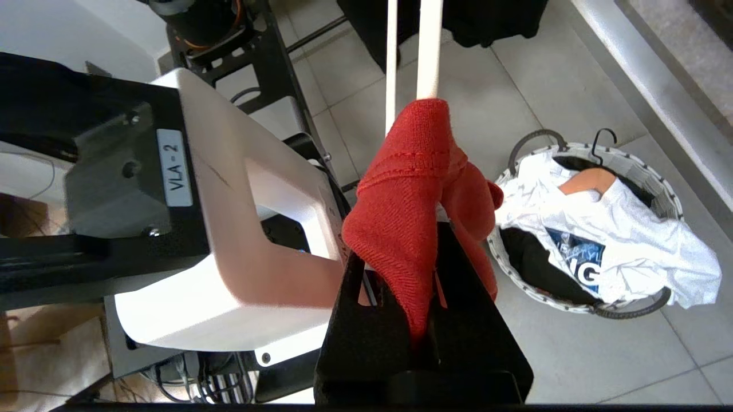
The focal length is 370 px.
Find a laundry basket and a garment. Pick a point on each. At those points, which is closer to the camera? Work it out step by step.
Laundry basket: at (622, 162), depth ~ 78.1 cm
Garment: at (630, 252), depth ~ 69.0 cm
Compare the depths: 69.0 < 78.1
Closer to the camera: garment
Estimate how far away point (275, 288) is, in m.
0.213
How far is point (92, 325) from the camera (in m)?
1.500
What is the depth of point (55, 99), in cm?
16.1
